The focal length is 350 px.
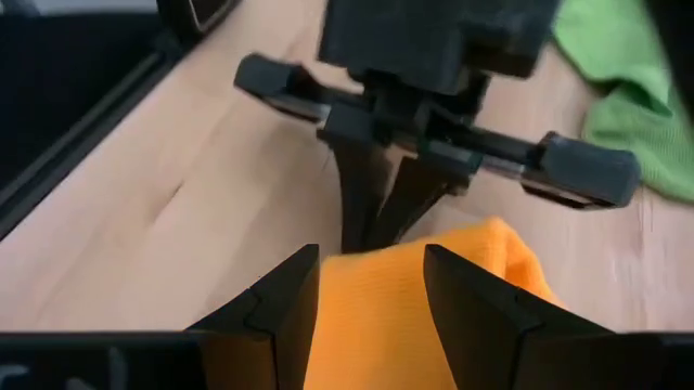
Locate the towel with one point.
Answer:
(373, 324)

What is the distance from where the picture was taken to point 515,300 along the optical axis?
0.069 meters

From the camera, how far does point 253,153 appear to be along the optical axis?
218mm

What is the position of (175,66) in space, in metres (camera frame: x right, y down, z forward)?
(-0.117, -0.090, 0.242)

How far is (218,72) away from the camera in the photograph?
0.245m

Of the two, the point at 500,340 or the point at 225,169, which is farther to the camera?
the point at 225,169

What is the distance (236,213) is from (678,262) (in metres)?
0.281

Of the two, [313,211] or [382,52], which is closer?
[382,52]

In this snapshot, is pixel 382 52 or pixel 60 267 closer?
pixel 382 52

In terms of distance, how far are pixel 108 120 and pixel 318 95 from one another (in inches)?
5.27

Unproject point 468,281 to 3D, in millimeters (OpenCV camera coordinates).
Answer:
(28, 19, 79)

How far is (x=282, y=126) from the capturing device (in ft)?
0.758

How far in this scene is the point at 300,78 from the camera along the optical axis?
179 millimetres

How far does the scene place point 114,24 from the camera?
24.9 cm

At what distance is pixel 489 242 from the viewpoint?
0.430ft

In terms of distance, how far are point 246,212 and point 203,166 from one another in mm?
41

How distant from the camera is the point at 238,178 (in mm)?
208

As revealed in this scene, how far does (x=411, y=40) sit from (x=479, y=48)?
0.023 metres
